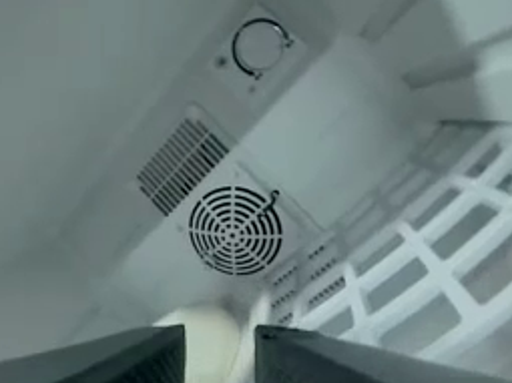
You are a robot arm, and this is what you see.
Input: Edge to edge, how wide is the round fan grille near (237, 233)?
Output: about 78 millimetres
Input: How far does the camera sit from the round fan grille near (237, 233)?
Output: about 243 millimetres
